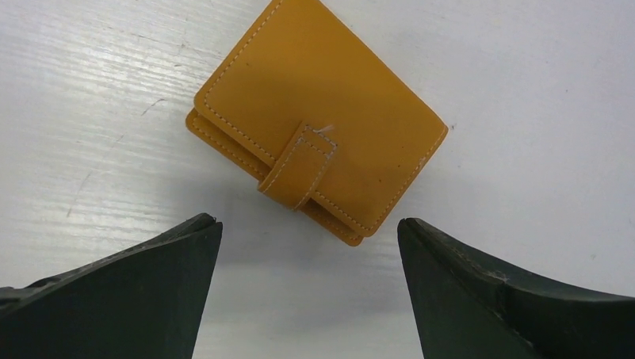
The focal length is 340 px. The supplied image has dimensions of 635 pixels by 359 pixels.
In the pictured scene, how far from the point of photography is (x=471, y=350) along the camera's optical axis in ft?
0.269

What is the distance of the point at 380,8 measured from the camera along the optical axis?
16.8cm

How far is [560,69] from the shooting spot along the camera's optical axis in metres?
0.200

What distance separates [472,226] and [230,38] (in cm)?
17.0

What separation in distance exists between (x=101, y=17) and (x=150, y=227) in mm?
94

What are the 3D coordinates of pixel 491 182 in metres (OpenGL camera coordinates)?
(0.103, -0.002, -0.203)

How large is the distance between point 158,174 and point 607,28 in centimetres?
26.5

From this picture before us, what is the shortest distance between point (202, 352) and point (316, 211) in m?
0.098

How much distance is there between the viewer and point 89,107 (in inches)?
5.77

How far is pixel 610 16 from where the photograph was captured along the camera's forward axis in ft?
0.659

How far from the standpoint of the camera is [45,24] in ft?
0.450

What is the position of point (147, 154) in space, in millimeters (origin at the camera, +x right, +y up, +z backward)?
(-78, 12, -156)

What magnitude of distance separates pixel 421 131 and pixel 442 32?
55 mm

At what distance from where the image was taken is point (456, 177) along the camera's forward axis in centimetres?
19.7

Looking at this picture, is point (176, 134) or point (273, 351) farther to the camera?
point (273, 351)

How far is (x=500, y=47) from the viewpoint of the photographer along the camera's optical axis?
188 millimetres

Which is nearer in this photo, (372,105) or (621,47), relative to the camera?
(372,105)

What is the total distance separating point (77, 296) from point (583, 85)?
0.860 ft

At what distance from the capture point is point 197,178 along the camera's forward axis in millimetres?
163

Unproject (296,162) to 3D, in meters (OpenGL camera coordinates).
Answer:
(-0.009, 0.008, -0.154)
